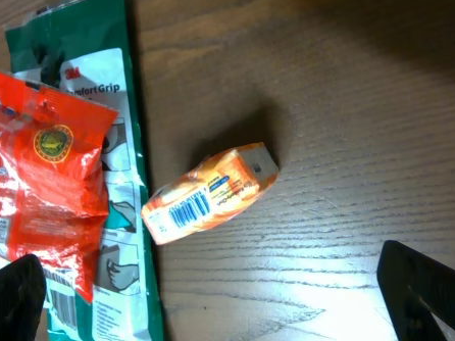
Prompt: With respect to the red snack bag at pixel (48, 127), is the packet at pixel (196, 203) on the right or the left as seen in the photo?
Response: Right.

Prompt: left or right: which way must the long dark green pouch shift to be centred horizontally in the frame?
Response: Right.

